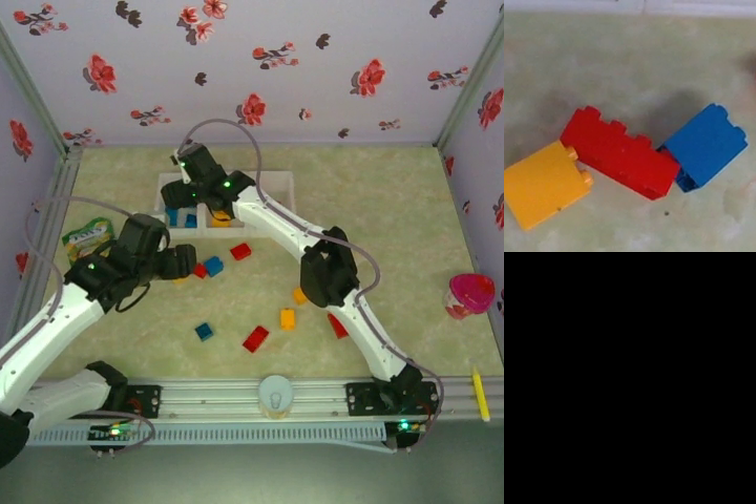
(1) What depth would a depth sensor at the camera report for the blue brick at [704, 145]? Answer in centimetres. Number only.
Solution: 26.2
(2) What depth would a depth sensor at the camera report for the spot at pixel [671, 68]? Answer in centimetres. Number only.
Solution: 30.4
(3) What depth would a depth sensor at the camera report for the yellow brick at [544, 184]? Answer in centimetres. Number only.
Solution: 24.3
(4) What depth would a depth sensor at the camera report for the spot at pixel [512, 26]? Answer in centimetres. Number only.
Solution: 29.2
